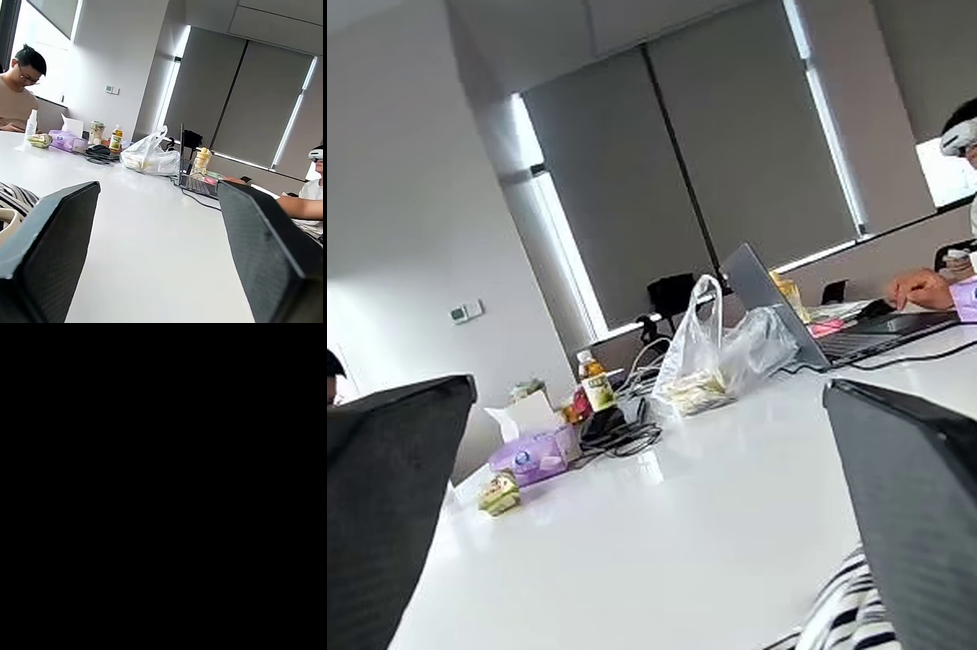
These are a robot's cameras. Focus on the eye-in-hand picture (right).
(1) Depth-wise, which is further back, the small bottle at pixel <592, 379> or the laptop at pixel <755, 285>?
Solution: That's the small bottle.
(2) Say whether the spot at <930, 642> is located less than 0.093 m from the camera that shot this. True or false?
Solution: true
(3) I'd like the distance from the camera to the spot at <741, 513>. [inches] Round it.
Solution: Close to 14 in.
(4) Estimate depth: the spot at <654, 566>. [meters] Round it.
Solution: Around 0.33 m.
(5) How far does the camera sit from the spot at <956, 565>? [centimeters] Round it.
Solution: I'd estimate 6 cm.
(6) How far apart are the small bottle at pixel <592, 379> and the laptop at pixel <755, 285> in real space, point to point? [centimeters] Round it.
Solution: Looks like 41 cm.
